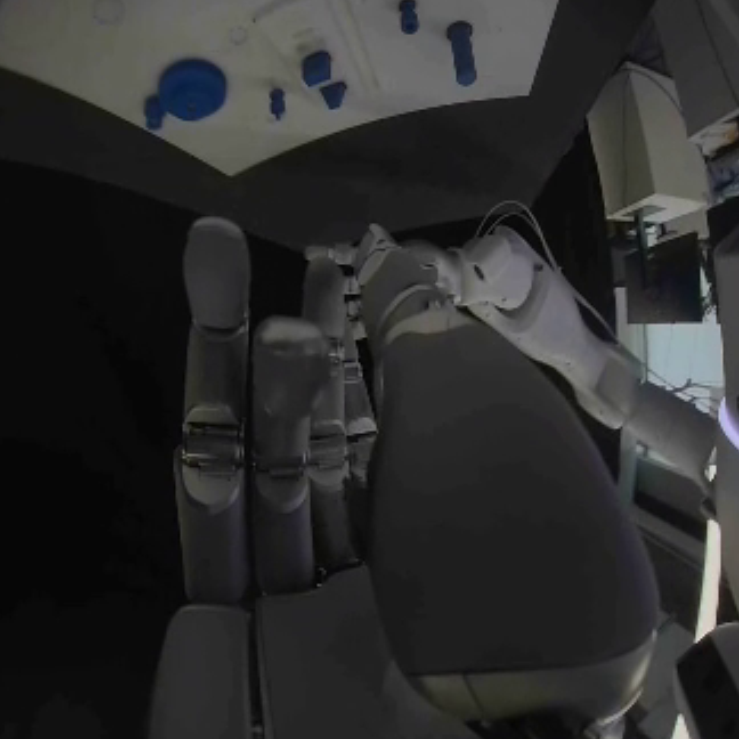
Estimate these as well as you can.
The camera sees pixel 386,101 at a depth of 27.7 cm.
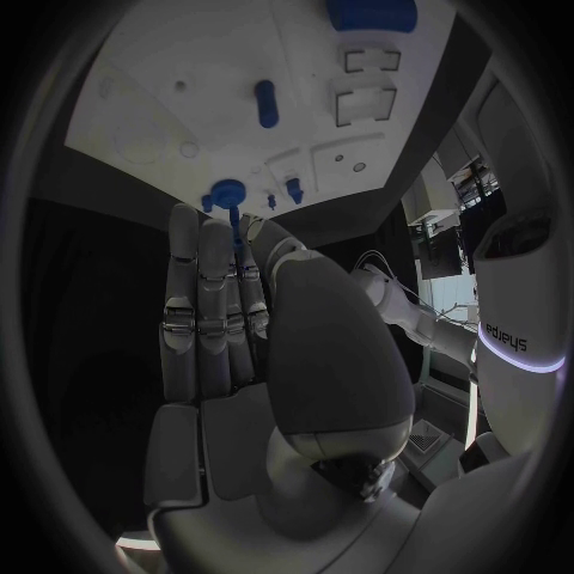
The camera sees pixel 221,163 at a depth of 18.4 cm.
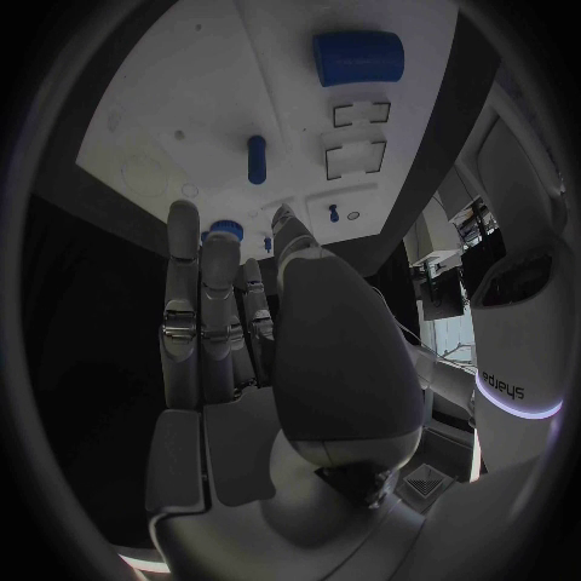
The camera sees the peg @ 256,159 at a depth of 12.2 cm.
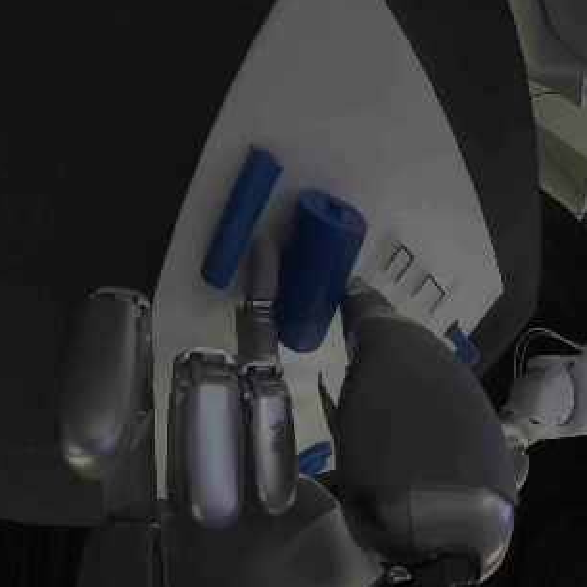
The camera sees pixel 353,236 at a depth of 10.0 cm.
